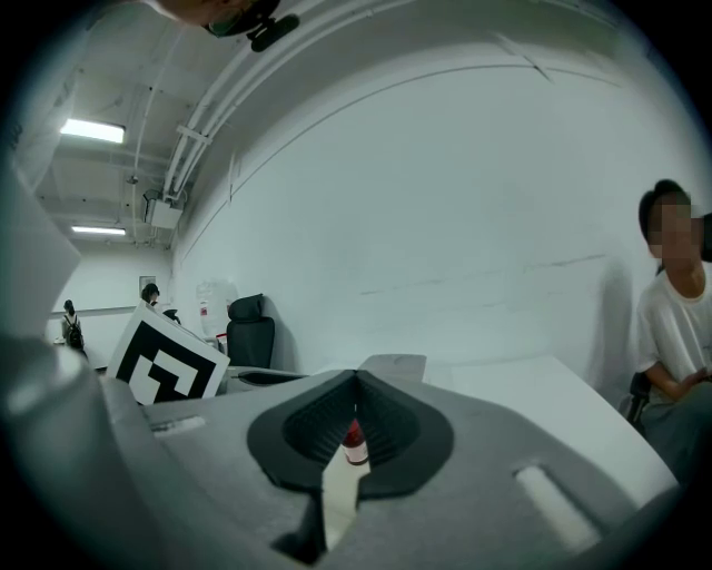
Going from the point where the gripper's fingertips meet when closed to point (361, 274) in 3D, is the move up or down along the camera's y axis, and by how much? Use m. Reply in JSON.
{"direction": "up", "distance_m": 0.101}

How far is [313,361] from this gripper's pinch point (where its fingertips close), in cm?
83.9

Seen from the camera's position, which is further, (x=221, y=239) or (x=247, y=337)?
(x=221, y=239)

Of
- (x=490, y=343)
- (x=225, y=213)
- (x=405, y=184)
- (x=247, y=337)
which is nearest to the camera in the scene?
(x=490, y=343)

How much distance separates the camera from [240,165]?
128.8 centimetres

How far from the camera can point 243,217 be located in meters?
1.128

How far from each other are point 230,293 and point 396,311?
50.57 inches

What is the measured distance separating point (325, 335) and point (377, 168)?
2.651ft

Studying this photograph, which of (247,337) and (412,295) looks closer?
(412,295)

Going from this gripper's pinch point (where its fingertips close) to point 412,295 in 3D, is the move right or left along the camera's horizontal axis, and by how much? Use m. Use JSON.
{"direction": "right", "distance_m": 0.213}

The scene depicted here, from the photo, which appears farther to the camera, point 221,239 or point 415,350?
point 221,239

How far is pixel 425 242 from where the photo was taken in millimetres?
580

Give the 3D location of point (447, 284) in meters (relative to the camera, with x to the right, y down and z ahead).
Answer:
(0.321, -0.005, 0.551)

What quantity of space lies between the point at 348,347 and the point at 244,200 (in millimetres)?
1370

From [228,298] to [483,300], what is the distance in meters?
1.596

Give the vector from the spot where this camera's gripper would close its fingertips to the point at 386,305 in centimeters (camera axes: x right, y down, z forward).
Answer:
(12.4, 2.5, 54.7)

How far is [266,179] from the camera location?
994mm

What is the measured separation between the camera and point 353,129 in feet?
2.265

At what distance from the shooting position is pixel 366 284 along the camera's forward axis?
0.689 metres

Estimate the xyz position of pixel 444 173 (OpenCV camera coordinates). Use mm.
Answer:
(335, -432, 530)

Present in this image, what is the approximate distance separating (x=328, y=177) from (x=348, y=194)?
0.173 meters

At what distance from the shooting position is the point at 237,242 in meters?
1.163

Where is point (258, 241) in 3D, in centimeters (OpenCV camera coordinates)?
(-66.3, -30.3, 102.0)

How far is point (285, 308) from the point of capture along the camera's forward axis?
0.911m

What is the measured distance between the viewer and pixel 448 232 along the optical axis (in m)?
0.541

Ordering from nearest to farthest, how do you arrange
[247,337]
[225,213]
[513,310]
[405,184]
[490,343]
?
[513,310]
[490,343]
[405,184]
[247,337]
[225,213]

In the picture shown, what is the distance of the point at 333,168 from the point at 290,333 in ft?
2.995
